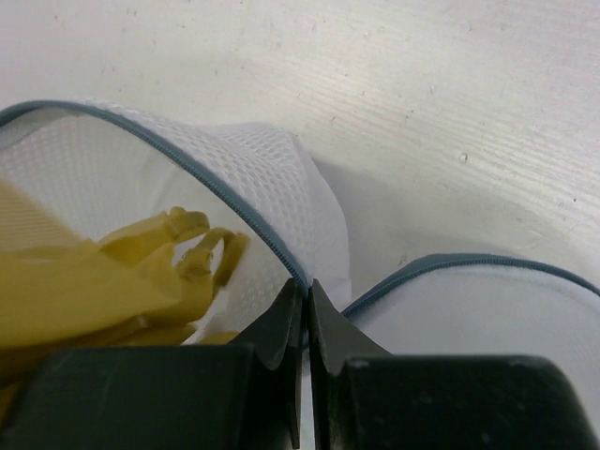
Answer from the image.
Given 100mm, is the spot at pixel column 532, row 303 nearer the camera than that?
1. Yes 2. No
2
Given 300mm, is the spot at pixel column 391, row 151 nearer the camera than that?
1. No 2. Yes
2
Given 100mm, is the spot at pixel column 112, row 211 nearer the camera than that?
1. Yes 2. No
2
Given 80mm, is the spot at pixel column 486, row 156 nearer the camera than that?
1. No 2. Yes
1
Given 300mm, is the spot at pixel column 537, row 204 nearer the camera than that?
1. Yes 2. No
1
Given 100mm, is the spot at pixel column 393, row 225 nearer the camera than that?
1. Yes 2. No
2
